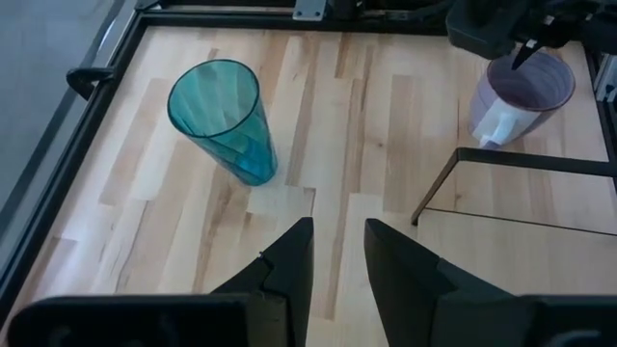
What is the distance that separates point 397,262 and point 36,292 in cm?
51.4

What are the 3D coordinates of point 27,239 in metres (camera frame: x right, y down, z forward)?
(-0.379, 0.084, 0.413)

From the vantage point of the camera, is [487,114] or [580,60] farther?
[580,60]

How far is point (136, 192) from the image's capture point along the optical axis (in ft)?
1.450

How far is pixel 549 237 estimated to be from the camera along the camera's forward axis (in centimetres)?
32.2

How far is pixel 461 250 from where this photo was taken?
329 millimetres

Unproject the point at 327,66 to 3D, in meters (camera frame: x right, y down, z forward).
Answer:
(0.025, -0.174, 0.496)

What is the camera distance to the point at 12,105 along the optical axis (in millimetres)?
1711

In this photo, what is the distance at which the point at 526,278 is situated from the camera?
1.021 feet

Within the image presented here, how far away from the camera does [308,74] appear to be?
49.4 centimetres

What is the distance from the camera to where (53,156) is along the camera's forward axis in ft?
5.082

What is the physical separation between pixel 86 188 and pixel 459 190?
0.522 metres

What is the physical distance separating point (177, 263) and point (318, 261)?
0.180 metres

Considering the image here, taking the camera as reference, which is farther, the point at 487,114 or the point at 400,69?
the point at 400,69

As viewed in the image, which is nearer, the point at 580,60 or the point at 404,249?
the point at 404,249

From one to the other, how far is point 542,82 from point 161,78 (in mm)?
548

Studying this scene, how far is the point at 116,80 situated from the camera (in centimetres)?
51.8
